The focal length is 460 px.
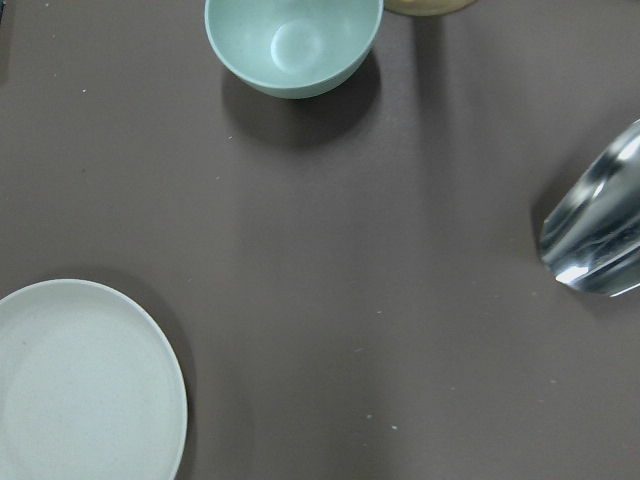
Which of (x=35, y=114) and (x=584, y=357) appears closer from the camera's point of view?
(x=584, y=357)

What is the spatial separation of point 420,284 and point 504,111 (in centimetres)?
15.4

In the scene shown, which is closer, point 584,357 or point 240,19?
point 584,357

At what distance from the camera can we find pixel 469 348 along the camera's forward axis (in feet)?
1.115

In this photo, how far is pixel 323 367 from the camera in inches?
13.71

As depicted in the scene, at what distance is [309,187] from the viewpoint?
374 millimetres

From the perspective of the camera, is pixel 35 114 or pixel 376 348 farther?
pixel 35 114

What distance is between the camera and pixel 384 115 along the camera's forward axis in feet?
1.240

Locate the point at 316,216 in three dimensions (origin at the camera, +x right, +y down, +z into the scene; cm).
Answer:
(-0.4, -1.8, 36.9)

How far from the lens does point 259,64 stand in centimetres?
37.8

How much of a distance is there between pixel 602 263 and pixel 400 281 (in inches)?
5.53

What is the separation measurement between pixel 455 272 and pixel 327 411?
14.1 cm

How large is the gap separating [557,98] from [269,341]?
0.296m

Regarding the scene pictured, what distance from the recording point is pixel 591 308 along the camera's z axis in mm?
336

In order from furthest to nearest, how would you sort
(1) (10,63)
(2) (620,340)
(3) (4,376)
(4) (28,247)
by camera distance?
(1) (10,63) > (4) (28,247) > (3) (4,376) > (2) (620,340)

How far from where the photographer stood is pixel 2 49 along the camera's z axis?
429mm

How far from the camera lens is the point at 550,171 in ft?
1.166

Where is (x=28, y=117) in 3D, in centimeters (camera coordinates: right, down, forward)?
(-26.2, -10.8, 41.2)

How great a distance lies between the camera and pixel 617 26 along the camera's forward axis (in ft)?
1.214

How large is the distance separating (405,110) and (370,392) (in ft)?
0.732

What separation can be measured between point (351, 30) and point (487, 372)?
286 mm

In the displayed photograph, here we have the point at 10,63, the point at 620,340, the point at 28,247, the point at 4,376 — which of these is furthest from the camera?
the point at 10,63

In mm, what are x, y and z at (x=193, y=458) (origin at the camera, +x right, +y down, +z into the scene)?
(-96, 165, 347)
